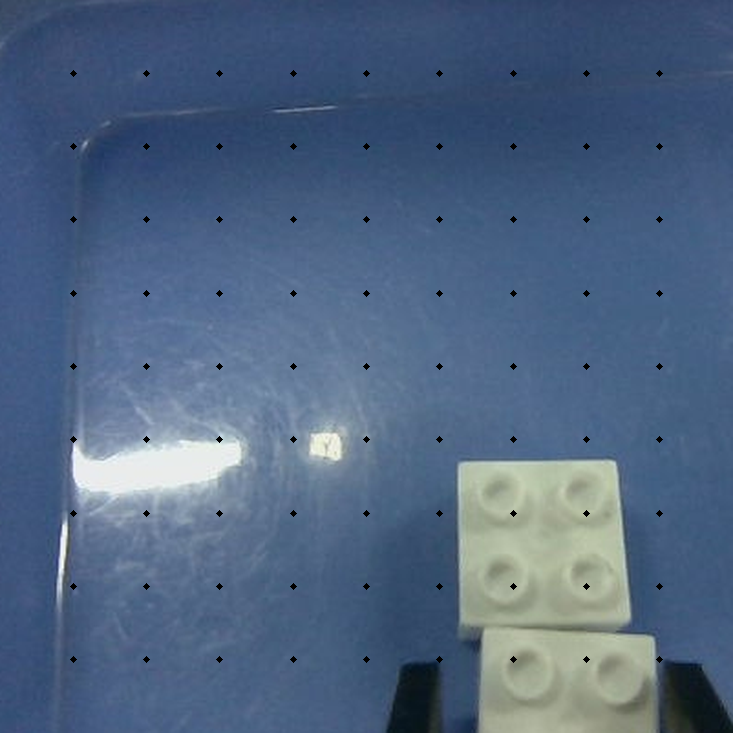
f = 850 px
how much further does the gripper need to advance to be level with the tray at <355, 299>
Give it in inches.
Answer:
About 2.2in.
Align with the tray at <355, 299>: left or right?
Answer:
Left.
